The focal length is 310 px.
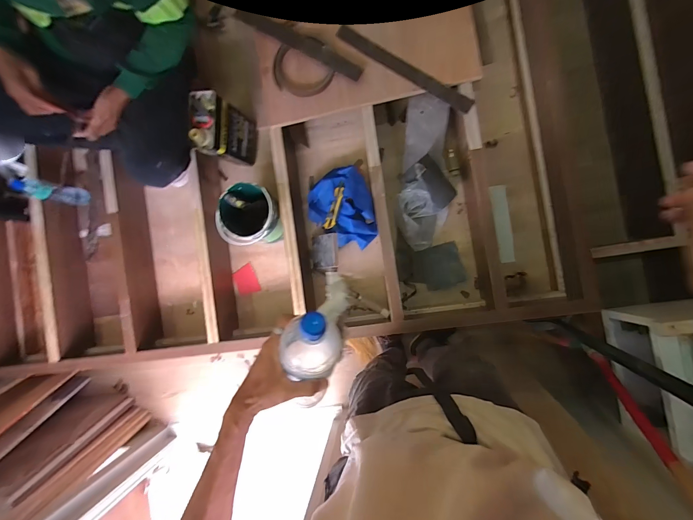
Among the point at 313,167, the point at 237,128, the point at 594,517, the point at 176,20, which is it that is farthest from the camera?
the point at 313,167

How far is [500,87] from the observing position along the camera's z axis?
1058 millimetres

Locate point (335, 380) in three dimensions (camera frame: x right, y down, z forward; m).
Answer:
(-0.045, 0.480, 1.255)

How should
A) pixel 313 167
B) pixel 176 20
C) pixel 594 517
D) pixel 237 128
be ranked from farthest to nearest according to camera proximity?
1. pixel 313 167
2. pixel 237 128
3. pixel 176 20
4. pixel 594 517

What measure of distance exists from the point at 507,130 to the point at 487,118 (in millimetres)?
82

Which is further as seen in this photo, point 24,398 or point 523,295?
point 24,398

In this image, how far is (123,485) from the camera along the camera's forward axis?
112.5 centimetres

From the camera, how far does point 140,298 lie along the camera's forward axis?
3.690 feet

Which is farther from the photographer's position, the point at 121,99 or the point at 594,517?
the point at 121,99

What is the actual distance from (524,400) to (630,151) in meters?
0.965

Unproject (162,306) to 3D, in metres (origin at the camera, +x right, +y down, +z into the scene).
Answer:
(-0.708, 0.177, 1.207)

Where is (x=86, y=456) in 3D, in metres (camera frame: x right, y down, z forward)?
(-0.943, 0.710, 1.141)

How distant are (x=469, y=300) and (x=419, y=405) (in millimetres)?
637

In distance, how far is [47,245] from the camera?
1.118m

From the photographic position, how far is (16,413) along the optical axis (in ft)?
3.838

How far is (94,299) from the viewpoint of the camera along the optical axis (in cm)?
125.3

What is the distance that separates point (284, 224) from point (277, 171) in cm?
17.4

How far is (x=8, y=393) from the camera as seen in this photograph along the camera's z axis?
1.215m

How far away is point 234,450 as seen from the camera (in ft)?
1.236

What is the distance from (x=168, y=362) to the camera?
4.698 feet

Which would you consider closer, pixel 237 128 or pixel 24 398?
pixel 237 128

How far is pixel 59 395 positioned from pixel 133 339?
61.9cm

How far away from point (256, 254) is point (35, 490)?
986 millimetres
